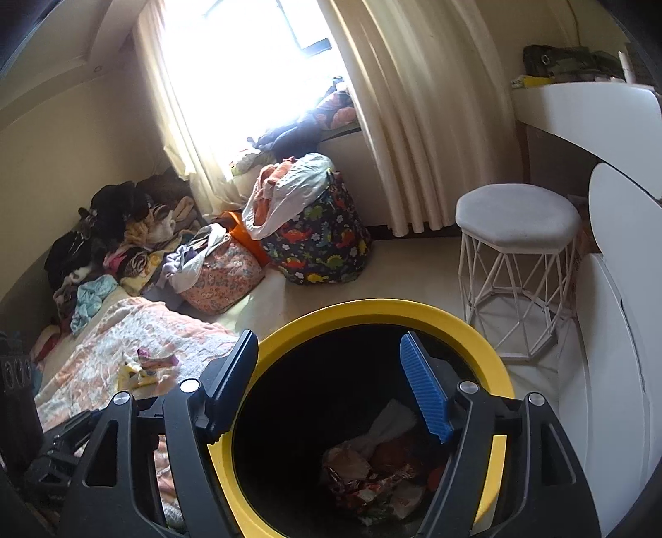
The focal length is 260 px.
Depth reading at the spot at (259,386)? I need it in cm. 24.9cm
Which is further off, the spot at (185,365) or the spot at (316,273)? the spot at (316,273)
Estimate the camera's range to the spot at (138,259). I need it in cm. 138.5cm
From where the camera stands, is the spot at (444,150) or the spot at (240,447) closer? the spot at (240,447)
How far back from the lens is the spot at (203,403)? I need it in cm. 7.0cm
